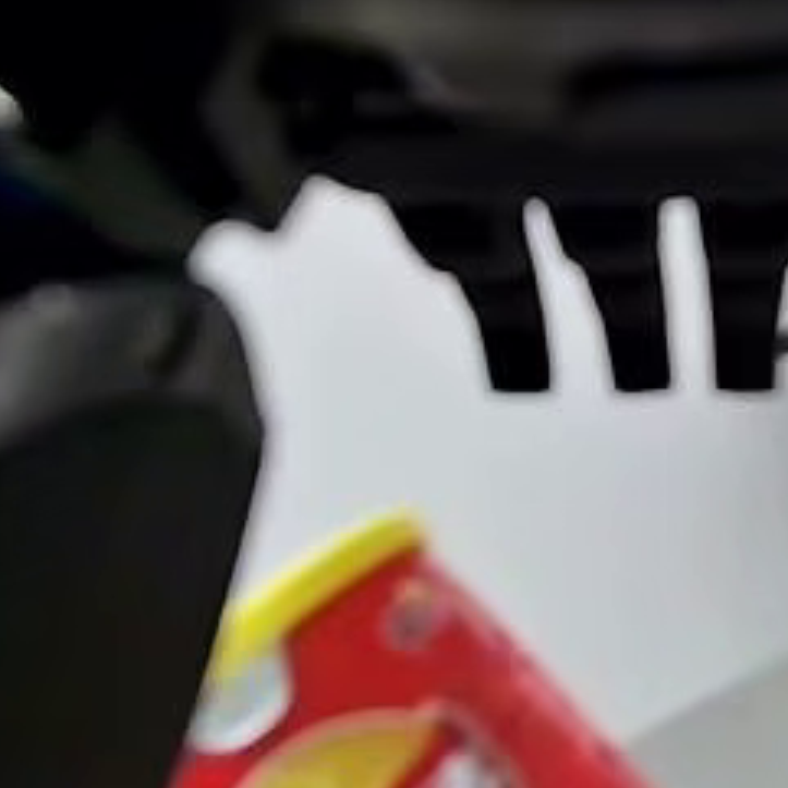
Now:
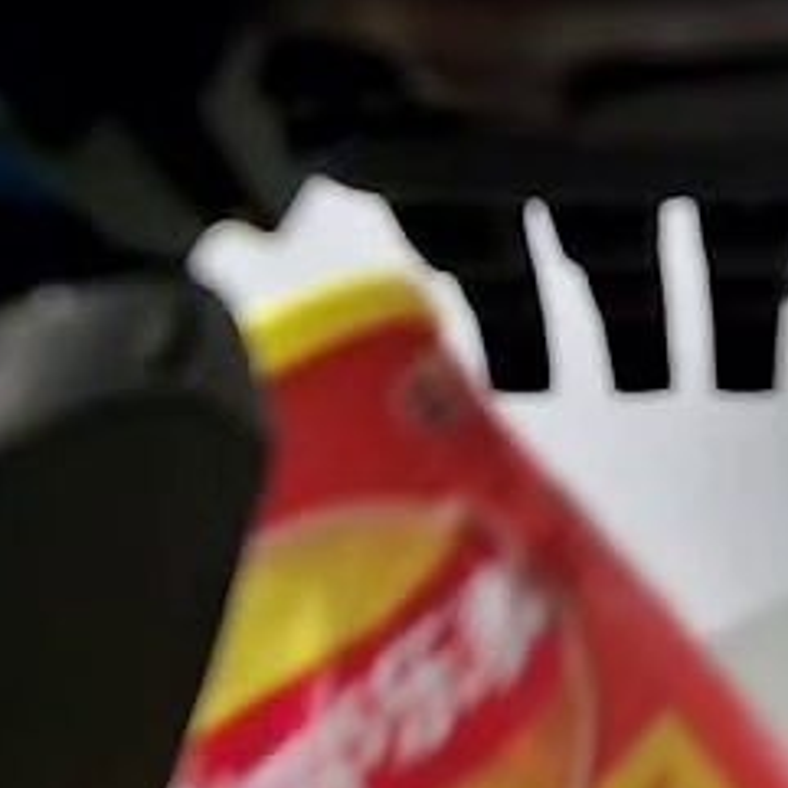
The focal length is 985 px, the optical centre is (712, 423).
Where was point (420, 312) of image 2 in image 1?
[411, 554]
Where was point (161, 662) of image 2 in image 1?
on the gripper
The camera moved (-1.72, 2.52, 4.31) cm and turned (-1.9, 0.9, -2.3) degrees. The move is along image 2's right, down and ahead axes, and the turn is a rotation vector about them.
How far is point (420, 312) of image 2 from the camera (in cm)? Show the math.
In image 1: (411, 554)
Lens distortion: small
Without the rotation = (411, 554) rotated by (1.9, -0.9, 2.3) degrees = (391, 509)
Parallax in y = 509 - 312 = 197 px
Pixels from centre = 509 - 423 = 86 px
Depth = (focal length * move down - pixels from centre * move ahead) / parallax = (985 * 2.52 - 86 * 4.31) / 197 = (2482.2 - 370.66) / 197 = 2111.54 / 197 = 10.7 cm
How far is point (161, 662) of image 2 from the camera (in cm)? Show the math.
In image 1: it moves with the camera, so can't triangulate
Depth ≈ 6.5 cm
